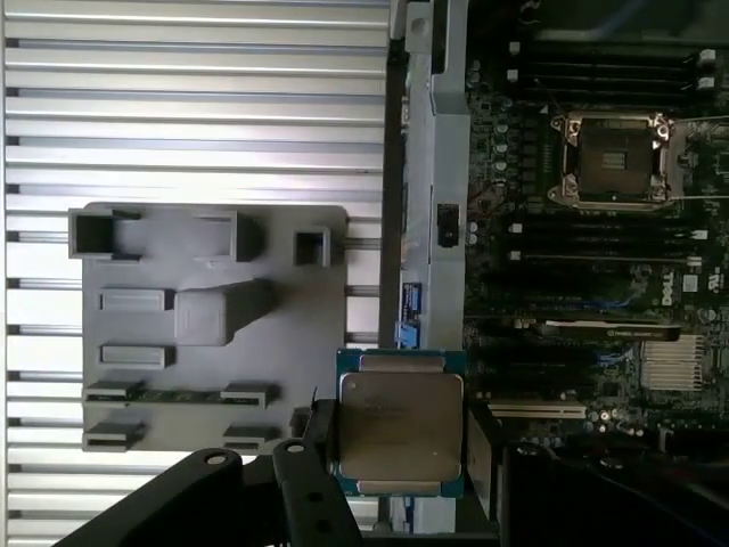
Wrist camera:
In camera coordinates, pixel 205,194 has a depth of 0.37 meters.
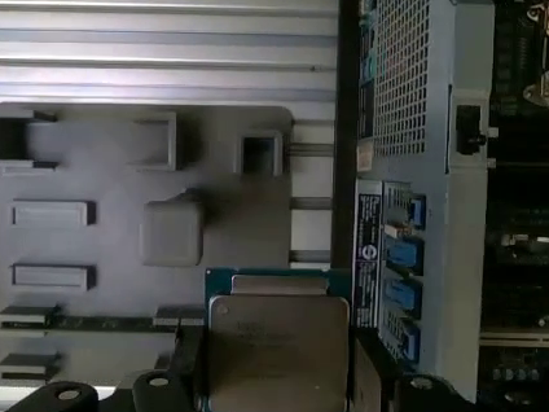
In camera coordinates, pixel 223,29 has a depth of 0.37 meters.
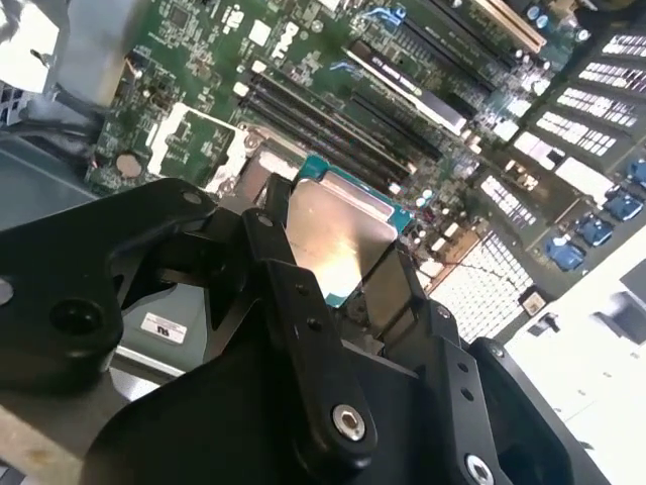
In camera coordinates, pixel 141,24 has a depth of 0.29 meters.
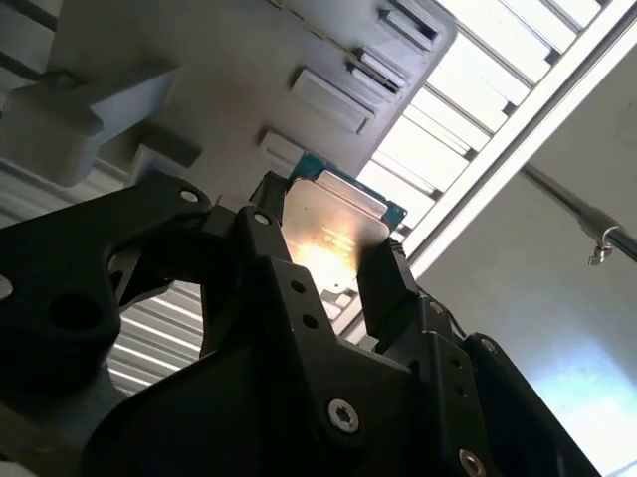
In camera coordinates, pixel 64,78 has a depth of 0.25 meters.
